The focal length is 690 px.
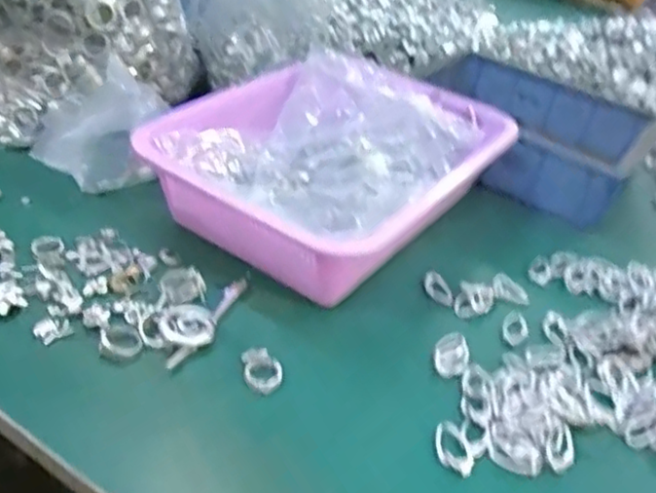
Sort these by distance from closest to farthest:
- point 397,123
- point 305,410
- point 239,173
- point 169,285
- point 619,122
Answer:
1. point 305,410
2. point 169,285
3. point 239,173
4. point 397,123
5. point 619,122

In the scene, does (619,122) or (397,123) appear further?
(619,122)

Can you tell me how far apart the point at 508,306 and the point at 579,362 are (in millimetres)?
71

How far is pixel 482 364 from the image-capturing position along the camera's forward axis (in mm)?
479

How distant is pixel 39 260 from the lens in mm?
506

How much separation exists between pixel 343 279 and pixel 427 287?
8.9 centimetres

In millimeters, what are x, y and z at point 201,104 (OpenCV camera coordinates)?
(-107, -121, 584)

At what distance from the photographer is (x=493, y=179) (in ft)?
2.164

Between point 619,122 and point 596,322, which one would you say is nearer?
point 596,322

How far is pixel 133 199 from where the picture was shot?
0.591 meters

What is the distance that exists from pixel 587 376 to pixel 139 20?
474mm

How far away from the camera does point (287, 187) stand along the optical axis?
1.888 ft

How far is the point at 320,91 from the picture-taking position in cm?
65.4

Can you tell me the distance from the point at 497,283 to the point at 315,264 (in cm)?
17.0

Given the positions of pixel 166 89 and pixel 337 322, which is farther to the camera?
pixel 166 89

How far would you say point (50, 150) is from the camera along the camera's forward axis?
563 millimetres

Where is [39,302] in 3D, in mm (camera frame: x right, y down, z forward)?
(-198, 38, 471)

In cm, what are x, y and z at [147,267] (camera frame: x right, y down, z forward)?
(-13.7, 1.6, 52.1)

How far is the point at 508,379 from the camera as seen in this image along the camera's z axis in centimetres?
46.7

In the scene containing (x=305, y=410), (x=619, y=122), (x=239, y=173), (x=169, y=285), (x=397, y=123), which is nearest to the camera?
(x=305, y=410)

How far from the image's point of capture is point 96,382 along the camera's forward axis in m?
0.436

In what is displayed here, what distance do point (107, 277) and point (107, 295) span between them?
0.81 inches

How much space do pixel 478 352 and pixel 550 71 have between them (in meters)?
0.474
